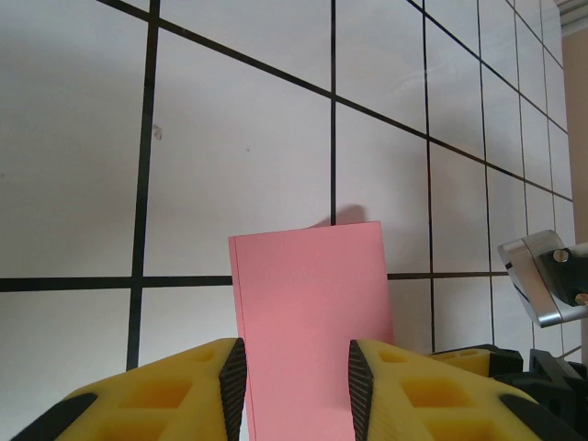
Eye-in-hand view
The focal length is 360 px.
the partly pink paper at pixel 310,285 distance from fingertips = 3.5 inches
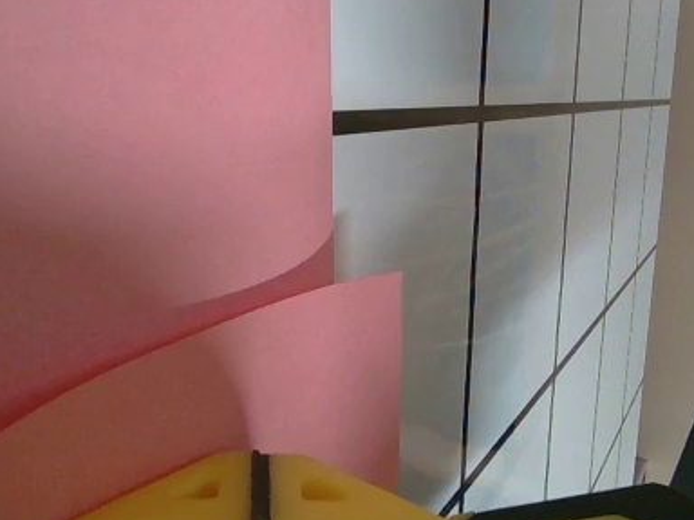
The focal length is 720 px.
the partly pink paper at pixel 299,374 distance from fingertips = 0.9 inches
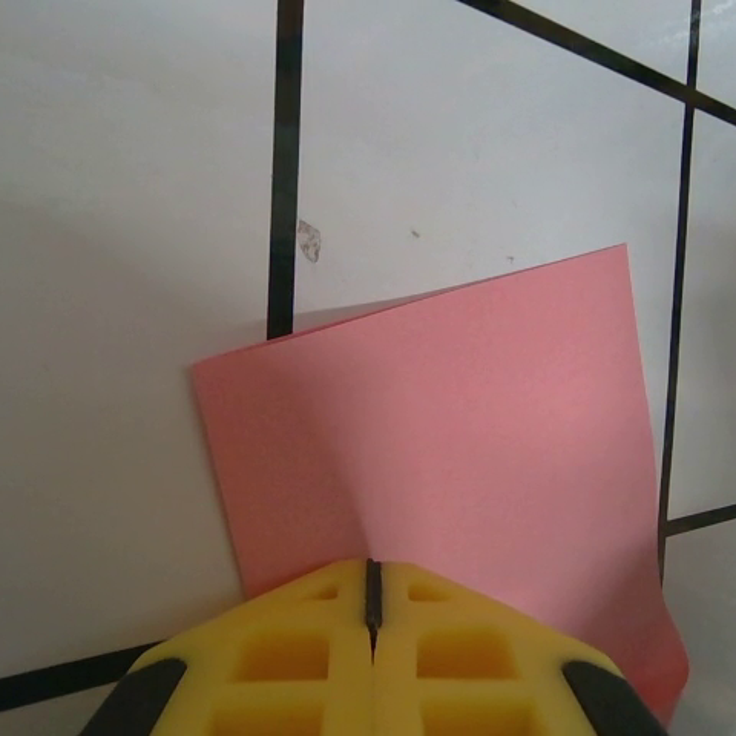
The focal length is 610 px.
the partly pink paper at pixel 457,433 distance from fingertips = 1.2 inches
